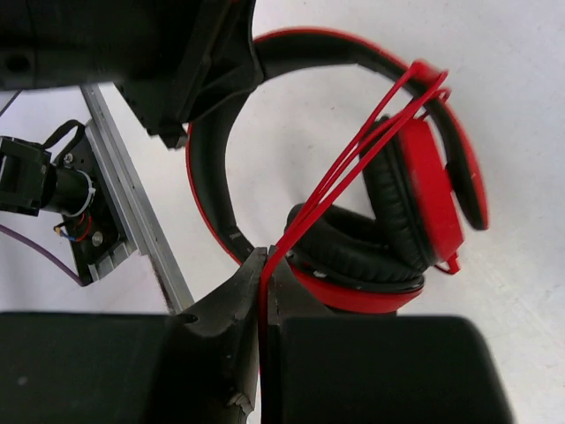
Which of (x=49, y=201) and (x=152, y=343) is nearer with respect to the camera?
(x=152, y=343)

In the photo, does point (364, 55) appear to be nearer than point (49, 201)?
Yes

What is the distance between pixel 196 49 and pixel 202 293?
296 millimetres

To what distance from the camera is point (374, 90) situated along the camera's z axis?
33.6cm

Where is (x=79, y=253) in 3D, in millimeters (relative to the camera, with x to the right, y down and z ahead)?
(-286, 51, 482)

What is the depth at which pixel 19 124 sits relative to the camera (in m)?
0.612

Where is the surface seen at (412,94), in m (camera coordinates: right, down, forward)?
(0.072, -0.068, 0.190)

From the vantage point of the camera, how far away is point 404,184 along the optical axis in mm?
177

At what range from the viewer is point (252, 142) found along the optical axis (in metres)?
0.388

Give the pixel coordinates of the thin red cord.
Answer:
(340, 177)

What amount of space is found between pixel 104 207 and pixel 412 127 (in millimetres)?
430

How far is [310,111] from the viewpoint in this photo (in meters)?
0.363

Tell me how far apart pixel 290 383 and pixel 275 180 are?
34.2cm

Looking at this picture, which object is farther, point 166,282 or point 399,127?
point 166,282

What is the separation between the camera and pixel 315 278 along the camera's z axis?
0.197 m

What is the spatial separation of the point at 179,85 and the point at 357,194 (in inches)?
8.53

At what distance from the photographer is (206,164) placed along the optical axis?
9.07 inches

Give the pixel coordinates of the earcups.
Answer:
(398,238)

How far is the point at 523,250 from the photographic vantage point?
262 millimetres
